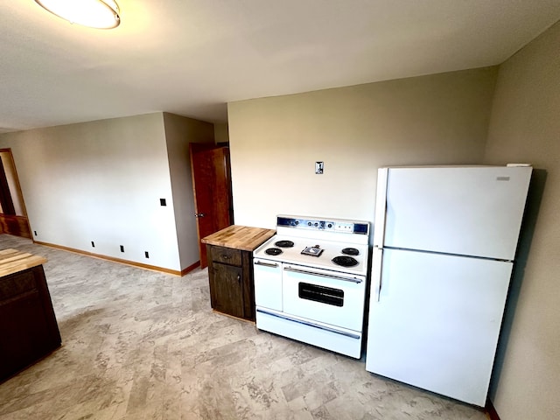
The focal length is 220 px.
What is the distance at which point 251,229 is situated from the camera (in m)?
2.76

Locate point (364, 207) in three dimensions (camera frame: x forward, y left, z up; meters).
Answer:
(2.27, -0.87, 0.02)

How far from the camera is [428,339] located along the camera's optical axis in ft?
5.05

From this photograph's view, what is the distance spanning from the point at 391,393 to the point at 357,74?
255 cm

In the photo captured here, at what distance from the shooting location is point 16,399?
64.8 inches

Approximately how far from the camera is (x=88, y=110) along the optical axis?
282cm

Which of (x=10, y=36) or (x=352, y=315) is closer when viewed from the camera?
(x=10, y=36)

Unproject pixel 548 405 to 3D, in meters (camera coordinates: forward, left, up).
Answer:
(1.08, -1.31, -0.96)

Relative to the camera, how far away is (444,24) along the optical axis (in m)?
1.19

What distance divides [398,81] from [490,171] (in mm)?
1201

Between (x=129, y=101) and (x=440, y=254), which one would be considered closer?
(x=440, y=254)

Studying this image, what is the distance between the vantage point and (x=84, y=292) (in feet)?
10.1

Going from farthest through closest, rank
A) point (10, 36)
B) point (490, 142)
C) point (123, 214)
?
point (123, 214)
point (490, 142)
point (10, 36)

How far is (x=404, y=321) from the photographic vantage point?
159 centimetres

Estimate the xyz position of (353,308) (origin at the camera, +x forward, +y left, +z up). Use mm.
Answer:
(1790, -593, -798)

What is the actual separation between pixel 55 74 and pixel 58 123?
2787 mm

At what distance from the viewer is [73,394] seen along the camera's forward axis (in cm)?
168

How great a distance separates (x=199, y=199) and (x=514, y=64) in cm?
345

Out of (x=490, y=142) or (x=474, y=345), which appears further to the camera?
(x=490, y=142)

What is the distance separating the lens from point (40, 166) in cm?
424

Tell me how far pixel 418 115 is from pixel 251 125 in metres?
1.71

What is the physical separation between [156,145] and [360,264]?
3049 mm

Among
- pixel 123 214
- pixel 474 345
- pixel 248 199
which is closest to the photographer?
pixel 474 345
